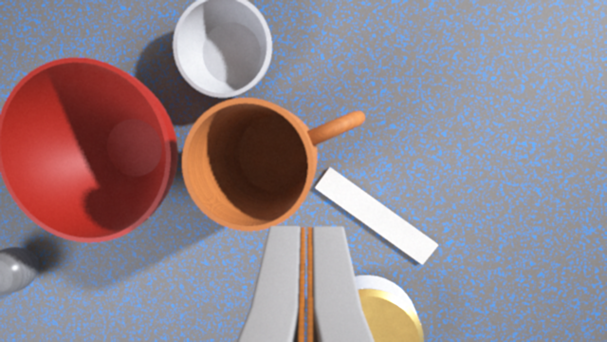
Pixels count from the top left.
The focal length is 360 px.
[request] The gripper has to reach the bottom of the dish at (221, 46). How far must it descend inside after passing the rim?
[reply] 2.5 centimetres
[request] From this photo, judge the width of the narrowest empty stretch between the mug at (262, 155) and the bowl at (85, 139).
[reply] 2.3 centimetres
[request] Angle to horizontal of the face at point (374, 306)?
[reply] 0°
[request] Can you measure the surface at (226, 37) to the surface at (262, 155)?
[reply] 10.1 centimetres
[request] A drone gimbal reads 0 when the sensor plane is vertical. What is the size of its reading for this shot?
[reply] 82°
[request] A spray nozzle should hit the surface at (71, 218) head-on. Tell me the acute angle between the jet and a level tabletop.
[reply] 18°
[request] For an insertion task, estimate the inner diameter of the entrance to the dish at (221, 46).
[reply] 7.0 centimetres
